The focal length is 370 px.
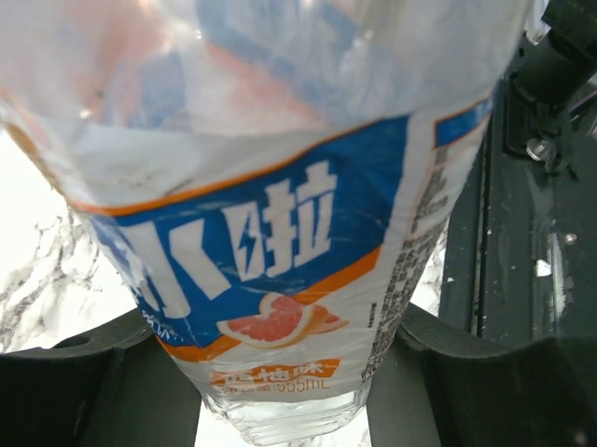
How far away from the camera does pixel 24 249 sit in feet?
0.929

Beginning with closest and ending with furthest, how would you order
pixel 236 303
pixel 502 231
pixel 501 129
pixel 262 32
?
1. pixel 262 32
2. pixel 236 303
3. pixel 502 231
4. pixel 501 129

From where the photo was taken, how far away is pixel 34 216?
0.968 ft

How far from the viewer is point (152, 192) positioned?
0.047 m

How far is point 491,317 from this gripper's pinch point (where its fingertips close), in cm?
23.2

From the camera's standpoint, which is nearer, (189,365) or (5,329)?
(189,365)

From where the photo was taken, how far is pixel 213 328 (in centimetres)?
6.7

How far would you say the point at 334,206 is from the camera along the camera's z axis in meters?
0.050

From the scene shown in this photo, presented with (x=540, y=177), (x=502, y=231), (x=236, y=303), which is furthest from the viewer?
(x=540, y=177)

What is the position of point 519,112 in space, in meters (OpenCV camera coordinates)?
(0.237, -0.126, 0.393)

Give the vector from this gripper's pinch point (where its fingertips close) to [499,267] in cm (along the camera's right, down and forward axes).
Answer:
(18.3, 1.7, 17.3)

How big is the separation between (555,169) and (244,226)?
1.366 ft

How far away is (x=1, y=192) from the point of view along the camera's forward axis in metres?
0.301

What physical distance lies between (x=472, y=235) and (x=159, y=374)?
12.58 inches

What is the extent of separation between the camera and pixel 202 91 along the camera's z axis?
0.135ft

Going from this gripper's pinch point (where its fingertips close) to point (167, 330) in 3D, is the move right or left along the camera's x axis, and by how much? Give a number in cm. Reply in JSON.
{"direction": "left", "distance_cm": 2.0}

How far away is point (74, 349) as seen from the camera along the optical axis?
0.222 feet

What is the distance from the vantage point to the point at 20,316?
0.861ft

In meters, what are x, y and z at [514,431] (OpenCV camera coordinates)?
(0.025, 0.024, 0.043)

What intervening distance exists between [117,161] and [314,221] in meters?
0.026

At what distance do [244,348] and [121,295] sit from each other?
241mm

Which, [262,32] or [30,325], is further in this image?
[30,325]

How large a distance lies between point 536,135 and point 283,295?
421 mm

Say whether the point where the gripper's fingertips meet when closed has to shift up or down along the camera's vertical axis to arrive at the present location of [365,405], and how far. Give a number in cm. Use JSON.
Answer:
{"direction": "down", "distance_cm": 4.0}

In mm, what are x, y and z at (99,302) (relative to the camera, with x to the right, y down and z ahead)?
(-152, 56, 272)

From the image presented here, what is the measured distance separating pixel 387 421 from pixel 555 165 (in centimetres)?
38.1

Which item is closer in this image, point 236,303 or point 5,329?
point 236,303
